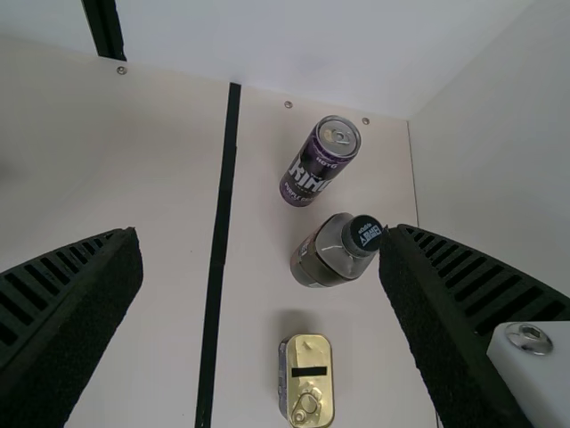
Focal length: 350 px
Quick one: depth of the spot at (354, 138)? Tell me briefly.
Relative to the camera, the spot at (354, 138) sits at a depth of 39.6cm.
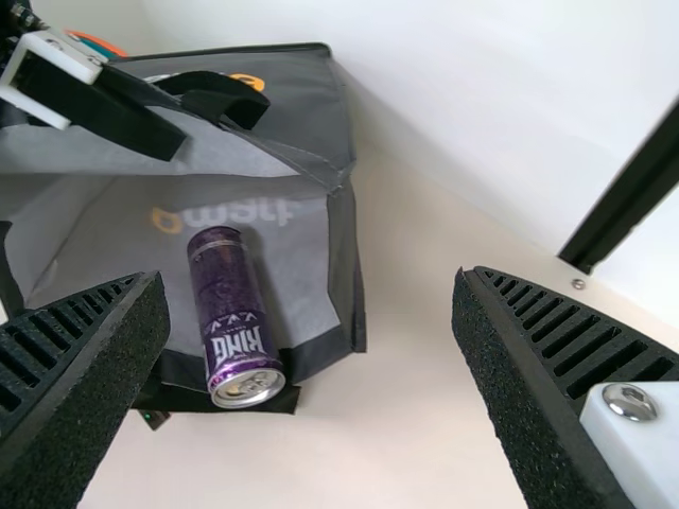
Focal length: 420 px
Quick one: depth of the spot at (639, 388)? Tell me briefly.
Relative to the camera, the spot at (639, 388) sits at a depth of 6.2cm.
